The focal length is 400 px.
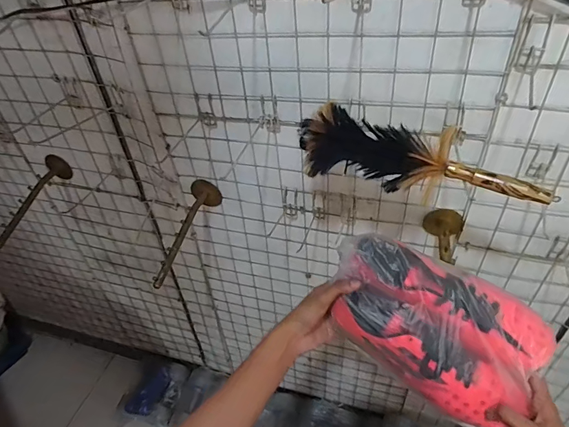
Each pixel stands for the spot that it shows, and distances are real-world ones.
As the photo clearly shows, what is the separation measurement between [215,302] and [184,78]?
72.0cm

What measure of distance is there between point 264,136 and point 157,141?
234mm

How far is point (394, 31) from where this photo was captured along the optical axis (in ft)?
1.866

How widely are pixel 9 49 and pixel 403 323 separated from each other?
0.889m

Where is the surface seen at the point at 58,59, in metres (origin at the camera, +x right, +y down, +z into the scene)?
(-0.445, -0.303, 0.763)

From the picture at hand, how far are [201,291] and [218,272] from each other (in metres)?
0.133

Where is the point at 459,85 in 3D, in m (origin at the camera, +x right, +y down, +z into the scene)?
(0.255, -0.186, 0.591)

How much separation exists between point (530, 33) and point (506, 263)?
0.438 meters

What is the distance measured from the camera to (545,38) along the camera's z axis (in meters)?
0.524

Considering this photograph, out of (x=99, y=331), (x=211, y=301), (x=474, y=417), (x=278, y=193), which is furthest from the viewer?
(x=99, y=331)

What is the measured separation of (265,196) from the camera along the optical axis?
86.0 centimetres

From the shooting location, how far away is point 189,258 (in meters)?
1.094

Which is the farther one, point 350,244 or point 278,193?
point 278,193

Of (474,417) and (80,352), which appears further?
(80,352)

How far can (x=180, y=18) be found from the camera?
63.6 centimetres

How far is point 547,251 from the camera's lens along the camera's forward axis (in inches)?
29.28

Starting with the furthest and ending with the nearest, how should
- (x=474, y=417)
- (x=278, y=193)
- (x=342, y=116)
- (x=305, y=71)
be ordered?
(x=278, y=193), (x=305, y=71), (x=342, y=116), (x=474, y=417)

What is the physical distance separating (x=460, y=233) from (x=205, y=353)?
1034 mm

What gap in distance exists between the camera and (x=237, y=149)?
792mm

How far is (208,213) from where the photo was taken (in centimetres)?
95.1

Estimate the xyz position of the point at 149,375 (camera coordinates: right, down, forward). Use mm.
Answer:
(-533, 636, 1545)

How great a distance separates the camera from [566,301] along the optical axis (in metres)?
0.816

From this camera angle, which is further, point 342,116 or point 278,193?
point 278,193
